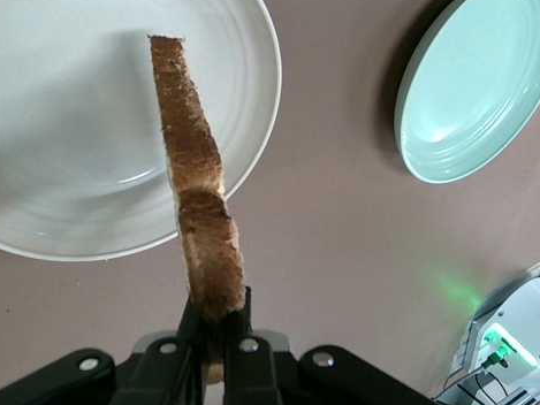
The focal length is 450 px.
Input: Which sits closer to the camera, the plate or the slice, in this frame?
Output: The slice, by the look of it.
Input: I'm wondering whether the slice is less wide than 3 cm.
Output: Yep
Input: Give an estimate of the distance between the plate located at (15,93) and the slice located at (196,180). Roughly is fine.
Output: About 14 cm.
